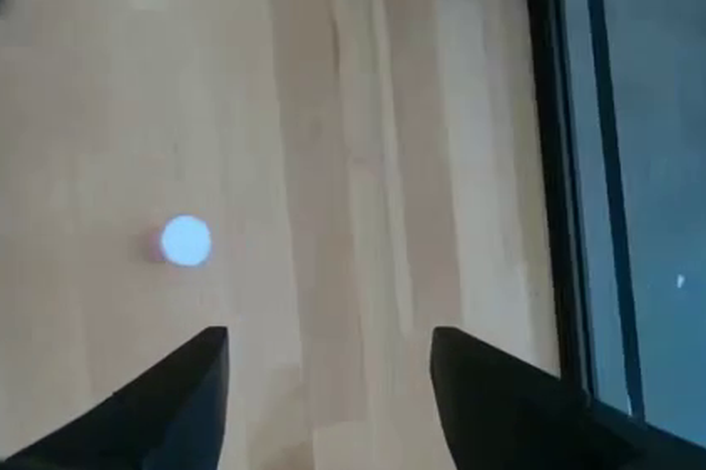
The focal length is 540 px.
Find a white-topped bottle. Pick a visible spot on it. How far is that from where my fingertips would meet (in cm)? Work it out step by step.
Where the fingertips would meet: at (328, 356), depth ≈ 10.9 cm
White-topped bottle: at (184, 243), depth ≈ 28.3 cm
Forward = object depth - fingertip depth = 28.3 - 10.9 = 17.4 cm
Right of the fingertips ≈ -5.9 cm
Down from the fingertips ≈ -3.0 cm
Distance = √(forward² + right² + down²) = √(17.4² + (-5.9)² + (-3.0)²) = 18.6 cm
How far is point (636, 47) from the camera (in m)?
1.845
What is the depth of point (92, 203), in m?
0.326
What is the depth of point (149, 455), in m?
0.064
